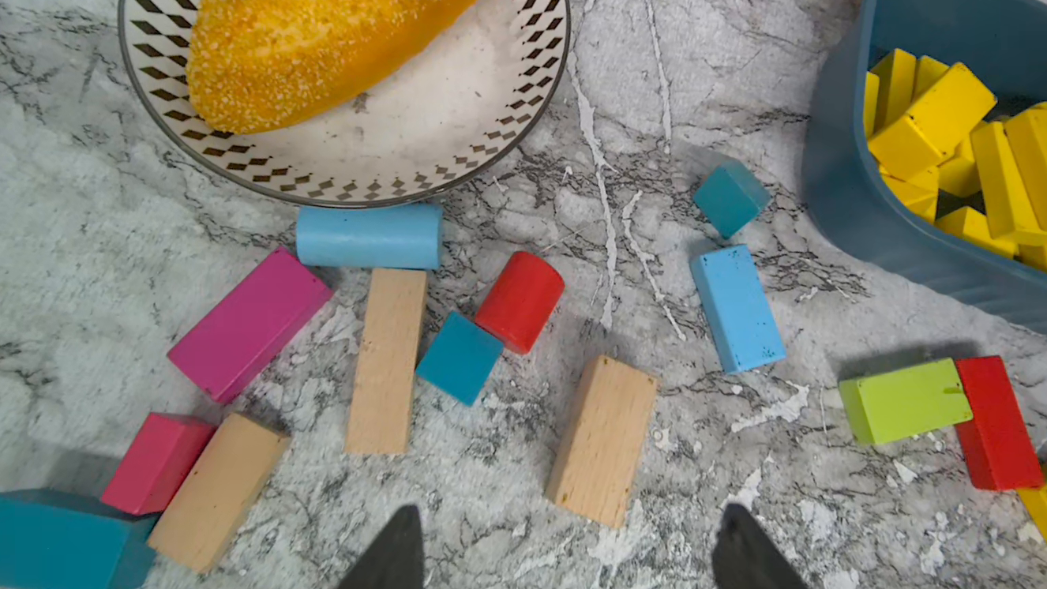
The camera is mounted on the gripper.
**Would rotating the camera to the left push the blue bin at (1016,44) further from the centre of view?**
yes

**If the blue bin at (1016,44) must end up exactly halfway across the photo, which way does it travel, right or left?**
left

